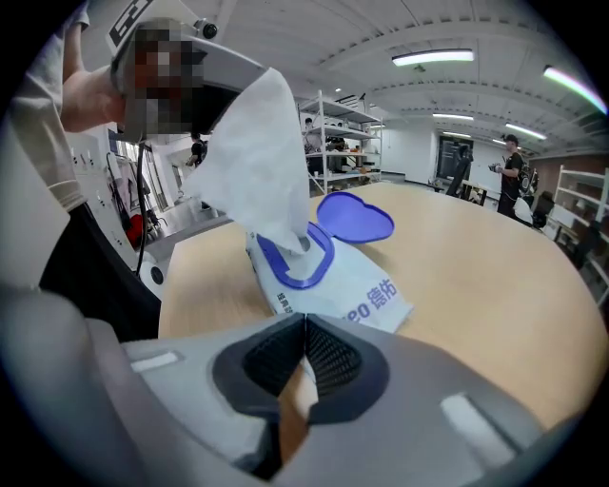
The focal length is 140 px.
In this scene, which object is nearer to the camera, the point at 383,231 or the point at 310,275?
the point at 310,275

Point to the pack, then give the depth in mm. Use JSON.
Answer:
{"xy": [360, 284], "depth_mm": 137}

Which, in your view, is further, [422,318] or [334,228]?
[334,228]

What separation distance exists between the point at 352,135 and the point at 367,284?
11.404 feet

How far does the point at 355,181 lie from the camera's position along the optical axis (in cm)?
337.2

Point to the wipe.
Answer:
(259, 157)

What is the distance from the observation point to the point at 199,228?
205.9 centimetres

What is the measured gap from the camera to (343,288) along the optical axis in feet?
0.434

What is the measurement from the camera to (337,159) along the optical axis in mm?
3095

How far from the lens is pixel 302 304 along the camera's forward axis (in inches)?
4.75

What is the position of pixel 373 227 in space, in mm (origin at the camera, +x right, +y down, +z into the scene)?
(96, -21, 188)

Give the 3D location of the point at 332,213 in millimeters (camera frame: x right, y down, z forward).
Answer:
(43, -45, 215)

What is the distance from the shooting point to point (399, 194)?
1.709ft

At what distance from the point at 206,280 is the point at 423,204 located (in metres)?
0.632

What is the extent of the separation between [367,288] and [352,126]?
170.25 inches

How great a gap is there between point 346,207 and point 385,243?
0.329 feet

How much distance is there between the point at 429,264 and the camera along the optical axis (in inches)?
7.00

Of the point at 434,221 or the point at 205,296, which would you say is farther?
the point at 434,221

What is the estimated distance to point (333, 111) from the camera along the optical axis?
2.165m
